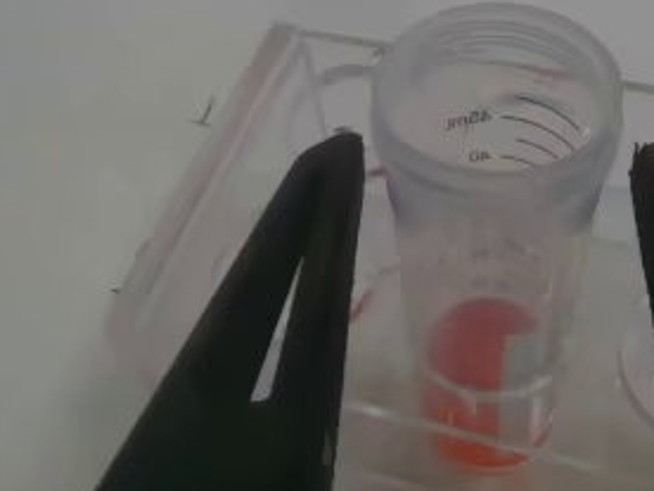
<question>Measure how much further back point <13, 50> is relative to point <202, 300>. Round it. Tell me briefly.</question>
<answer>Around 8 cm deeper.</answer>
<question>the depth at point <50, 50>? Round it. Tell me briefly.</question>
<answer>Roughly 30 cm from the viewpoint.</answer>
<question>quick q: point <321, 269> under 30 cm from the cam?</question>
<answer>Yes.</answer>
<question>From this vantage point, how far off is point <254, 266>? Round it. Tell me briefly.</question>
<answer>The camera is 11 cm from point <254, 266>.</answer>
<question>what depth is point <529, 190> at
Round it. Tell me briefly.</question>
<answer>12 cm from the camera.</answer>
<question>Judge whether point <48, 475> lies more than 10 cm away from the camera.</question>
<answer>Yes.</answer>
